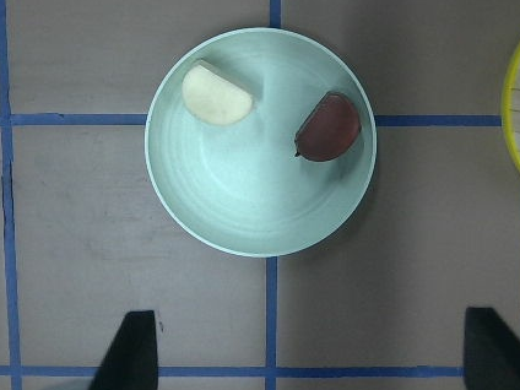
Prompt: How wide must the gripper open to fit around the pale green plate? Round it.
Response: roughly 20 centimeters

Prompt: camera to the pale green plate distance pls
Round it.
Response: roughly 52 centimeters

